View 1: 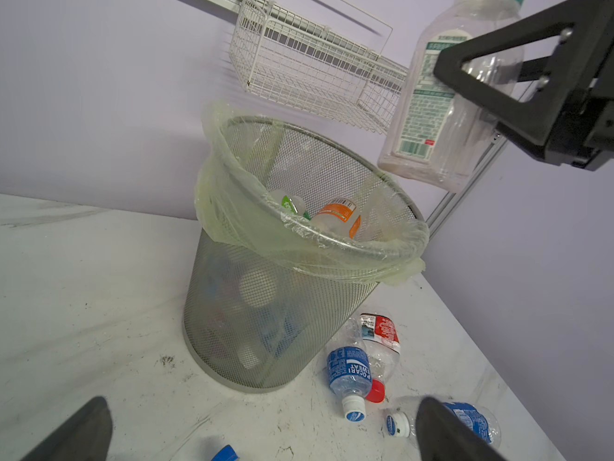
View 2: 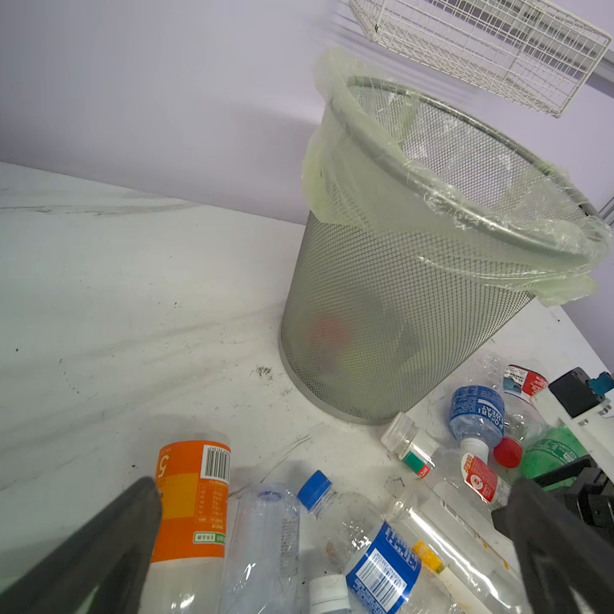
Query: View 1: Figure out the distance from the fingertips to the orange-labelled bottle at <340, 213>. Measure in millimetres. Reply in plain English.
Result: The straight-line distance between the gripper tips and the orange-labelled bottle at <340, 213> is 340 mm.
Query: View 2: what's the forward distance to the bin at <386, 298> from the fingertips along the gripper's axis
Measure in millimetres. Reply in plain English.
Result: Looking down the gripper's axis, the fingertips are behind the bin at <386, 298> by 204 mm.
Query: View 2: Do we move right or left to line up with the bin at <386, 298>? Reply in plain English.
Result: Relative to the gripper, the bin at <386, 298> is on the right.
